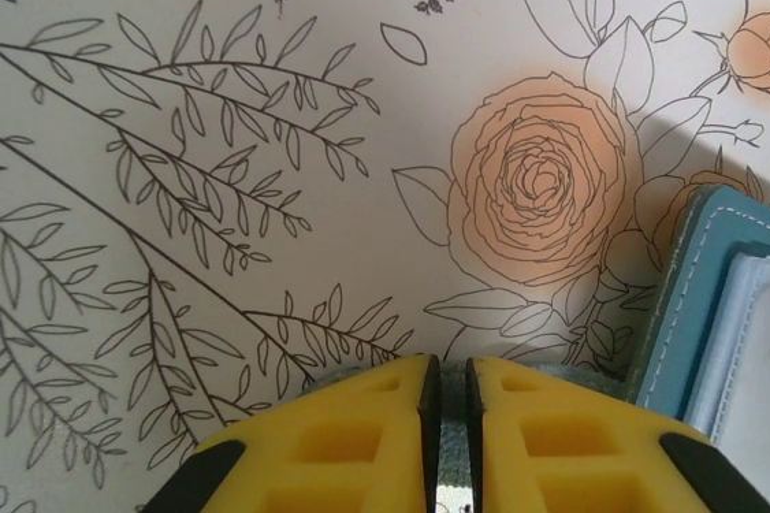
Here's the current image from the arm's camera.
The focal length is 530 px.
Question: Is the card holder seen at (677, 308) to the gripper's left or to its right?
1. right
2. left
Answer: 1

